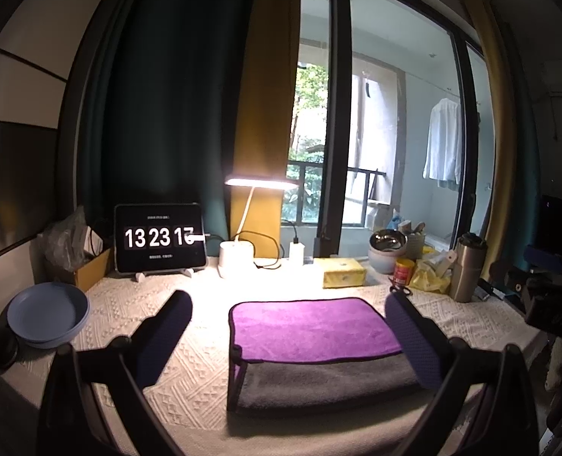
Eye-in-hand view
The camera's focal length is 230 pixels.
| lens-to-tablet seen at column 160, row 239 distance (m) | 0.547 |
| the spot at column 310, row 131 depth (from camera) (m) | 2.202 |
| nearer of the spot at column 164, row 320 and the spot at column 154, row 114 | spot at column 164, row 320 |
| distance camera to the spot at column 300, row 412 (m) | 0.205 |
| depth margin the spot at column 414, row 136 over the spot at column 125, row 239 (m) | 1.655 |
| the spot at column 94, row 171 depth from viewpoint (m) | 0.479 |
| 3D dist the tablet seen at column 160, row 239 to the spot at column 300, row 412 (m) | 0.512 |
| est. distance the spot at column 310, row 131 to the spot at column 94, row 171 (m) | 2.072 |
